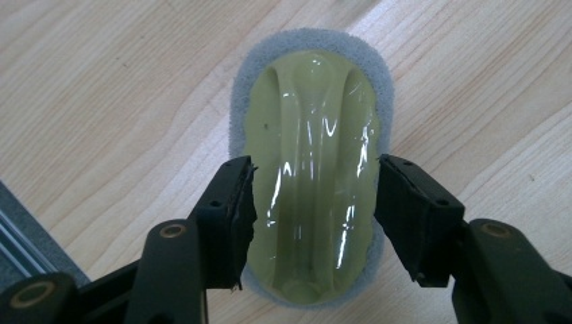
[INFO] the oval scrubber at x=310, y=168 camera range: 9.7 cm
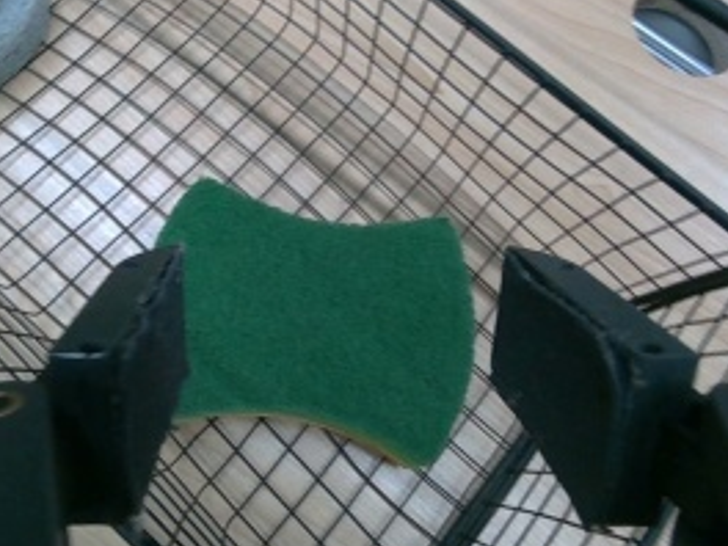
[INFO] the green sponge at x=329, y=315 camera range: 18.0 cm
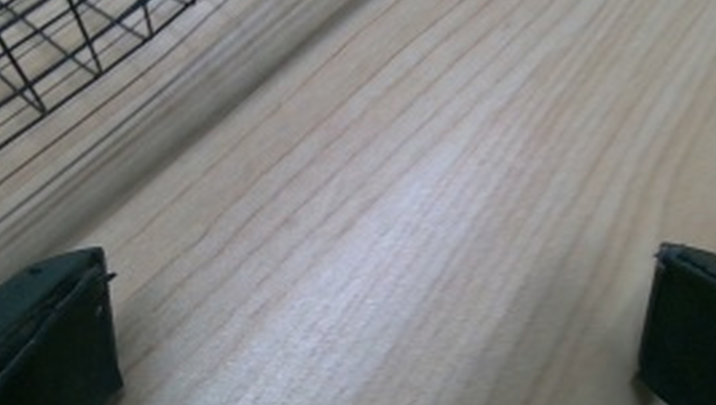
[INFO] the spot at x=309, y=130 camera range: 12.3 cm
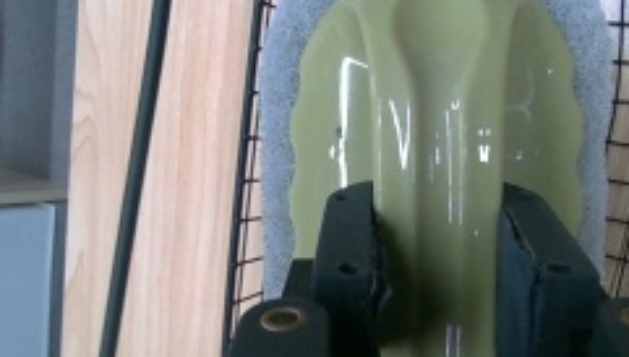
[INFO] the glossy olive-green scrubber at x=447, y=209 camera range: 8.9 cm
